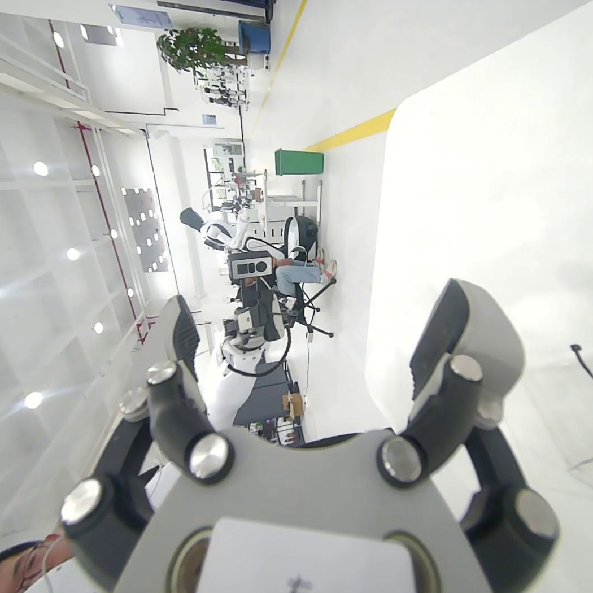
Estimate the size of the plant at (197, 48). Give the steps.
True size ≈ 110.8 cm
Edge pixels: (160, 54), (224, 44)
Size in pixels = √((224 − 160)² + (54 − 44)²) = 65 px
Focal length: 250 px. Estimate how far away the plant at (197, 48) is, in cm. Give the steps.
Depth = focal length × true size / size in pixels = 250 × 110.8 / 65 = 426.2 cm
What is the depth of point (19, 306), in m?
4.12
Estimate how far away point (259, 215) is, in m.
2.92
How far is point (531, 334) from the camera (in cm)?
24.9
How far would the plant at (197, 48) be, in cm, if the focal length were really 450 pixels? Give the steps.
Depth = focal length × true size / size in pixels = 450 × 110.8 / 65 = 767.1 cm
